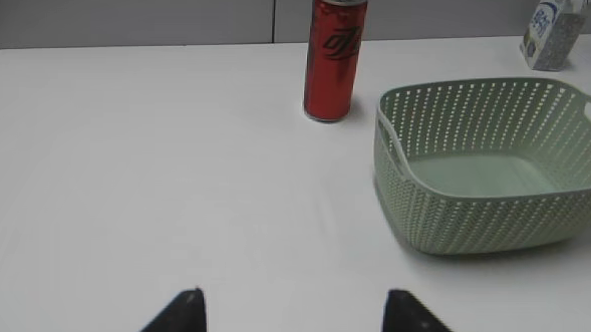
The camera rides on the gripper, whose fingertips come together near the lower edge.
side-to-side offset of the red soda can from fingertips
Options: left 5 centimeters | right 5 centimeters
=> right 5 centimeters
In the wrist cam, what up/down offset separates the end effector's pointing axis from the red soda can?
Options: down 3 centimeters | up 3 centimeters
=> up 3 centimeters
Along the approach vector, what's the offset from the TCP to the red soda can?
Options: 41 centimeters | 20 centimeters
=> 41 centimeters
